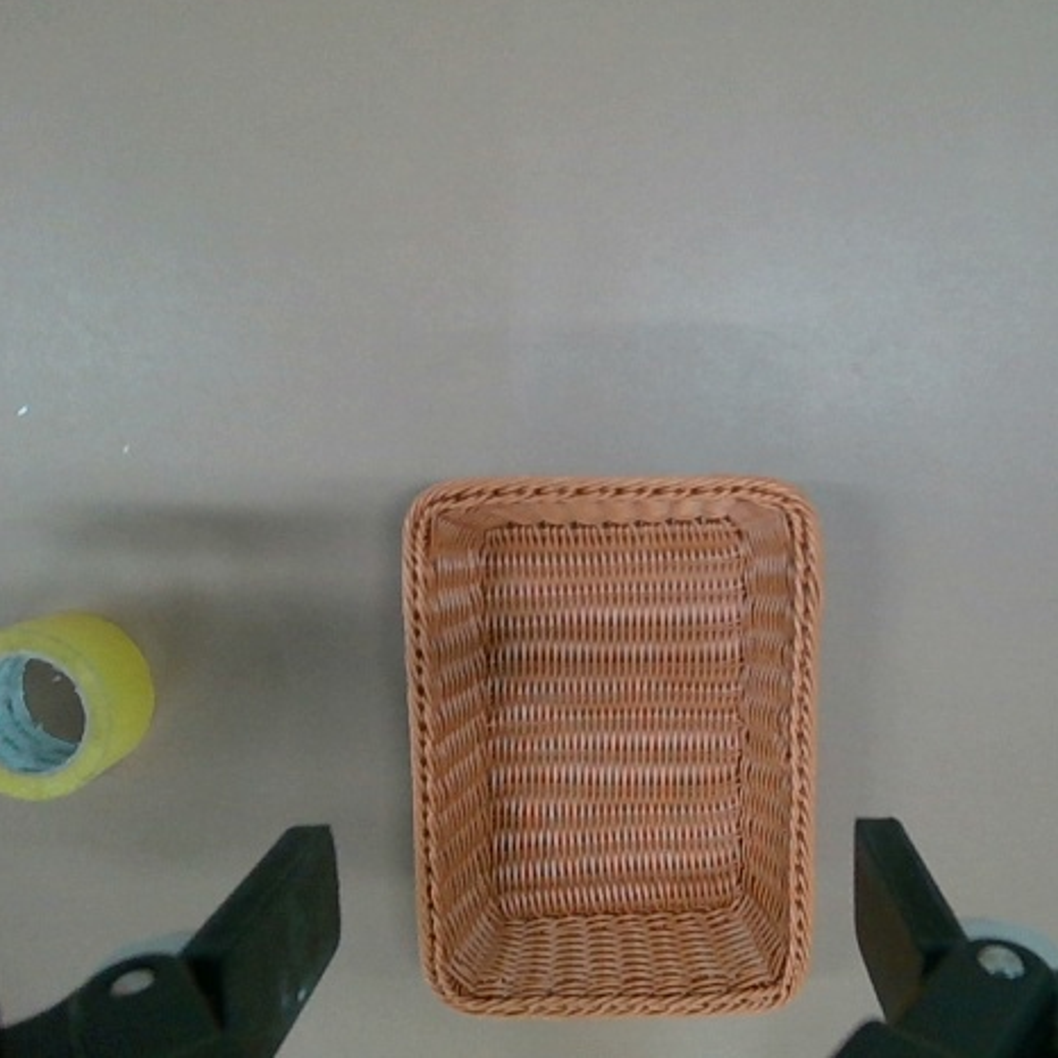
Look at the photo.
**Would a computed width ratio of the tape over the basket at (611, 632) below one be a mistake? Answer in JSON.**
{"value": "no"}

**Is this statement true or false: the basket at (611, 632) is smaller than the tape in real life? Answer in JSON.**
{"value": "false"}

